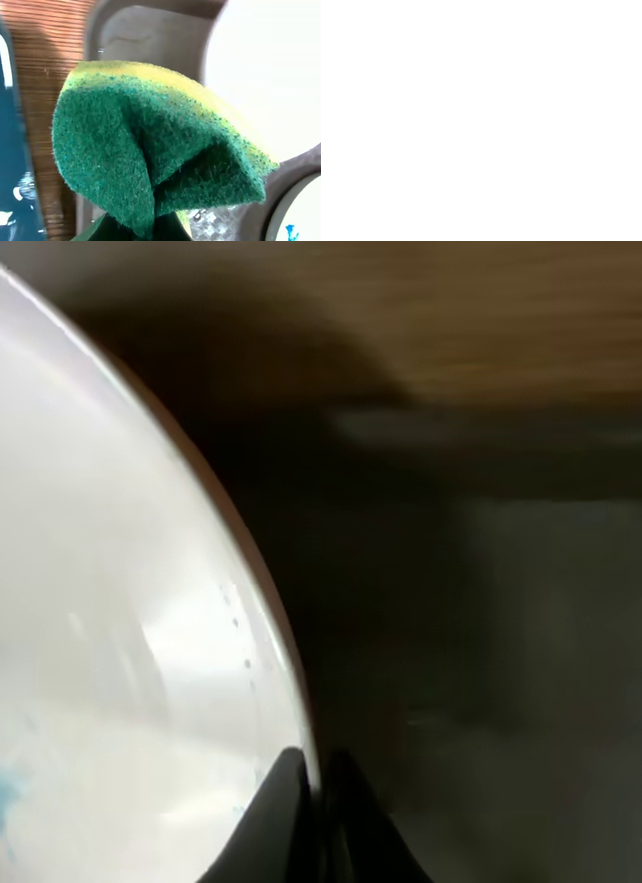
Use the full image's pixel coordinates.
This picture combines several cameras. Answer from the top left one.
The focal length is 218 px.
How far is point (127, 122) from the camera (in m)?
0.07
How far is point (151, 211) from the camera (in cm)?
6.4
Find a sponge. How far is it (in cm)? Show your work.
Position in the image: (149, 154)
Opposite edges: (111, 215), (202, 86)
Apparent span = sqrt((202 - 111)^2 + (215 - 86)^2) = 158 px
Real span ≈ 5.0 cm
Distance = focal length * real span / apparent span = 218 * 5.0 / 158 = 6.9 cm
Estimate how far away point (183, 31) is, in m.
0.18
